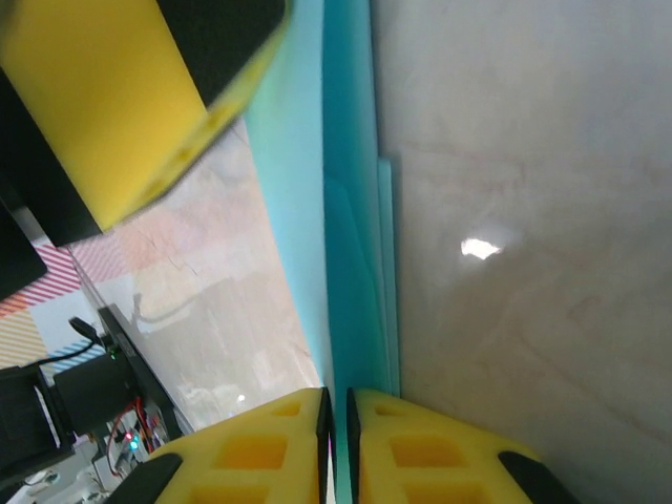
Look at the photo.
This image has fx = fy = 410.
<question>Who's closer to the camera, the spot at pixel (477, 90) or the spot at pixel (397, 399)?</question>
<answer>spot at pixel (477, 90)</answer>
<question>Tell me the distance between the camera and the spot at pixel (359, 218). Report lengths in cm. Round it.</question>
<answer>7</answer>
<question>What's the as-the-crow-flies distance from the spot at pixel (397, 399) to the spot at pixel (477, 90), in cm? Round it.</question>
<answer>6</answer>
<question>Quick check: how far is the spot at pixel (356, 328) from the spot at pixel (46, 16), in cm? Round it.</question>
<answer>7</answer>
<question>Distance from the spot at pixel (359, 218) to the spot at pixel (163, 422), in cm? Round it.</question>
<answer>33</answer>
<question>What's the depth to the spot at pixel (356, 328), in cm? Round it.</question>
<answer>8</answer>
